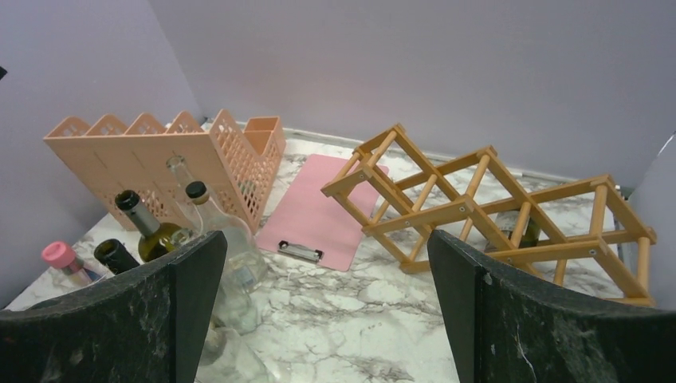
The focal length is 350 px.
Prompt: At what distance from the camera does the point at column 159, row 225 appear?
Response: ~50.6 cm

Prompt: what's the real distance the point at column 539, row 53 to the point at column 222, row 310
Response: ~72.4 cm

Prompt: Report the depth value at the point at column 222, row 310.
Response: ~59.1 cm

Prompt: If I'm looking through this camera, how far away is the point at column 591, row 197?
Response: ~72.7 cm

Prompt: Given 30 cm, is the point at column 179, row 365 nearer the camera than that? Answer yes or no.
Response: yes

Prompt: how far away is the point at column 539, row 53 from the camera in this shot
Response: ~61.9 cm

